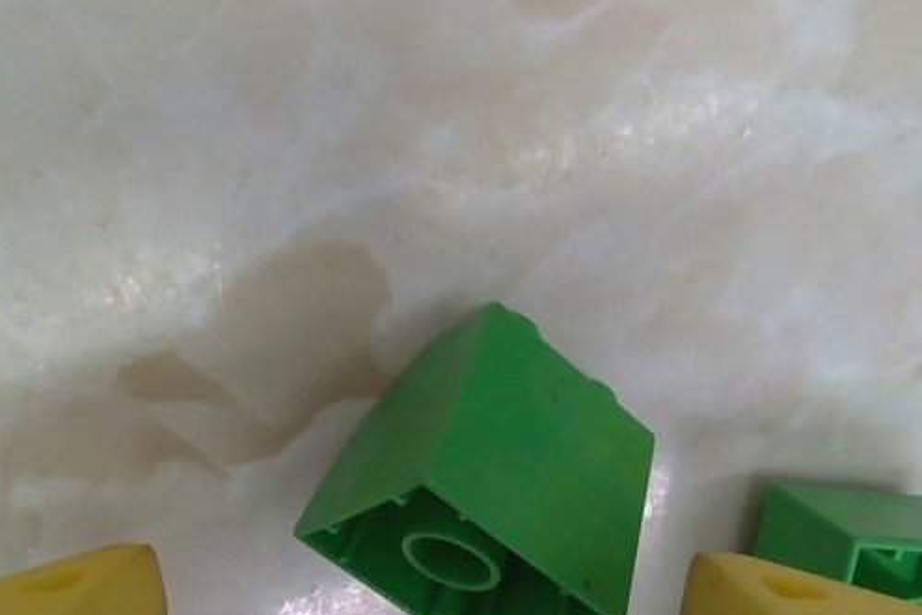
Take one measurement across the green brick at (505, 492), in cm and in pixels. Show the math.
True size ≈ 4.0 cm
Edge pixels: (378, 404), (630, 579)
Size in the image = √((630 - 378)² + (579 - 404)²) = 307 px
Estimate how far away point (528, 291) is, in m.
0.11
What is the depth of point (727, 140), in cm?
10.9
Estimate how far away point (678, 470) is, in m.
0.12
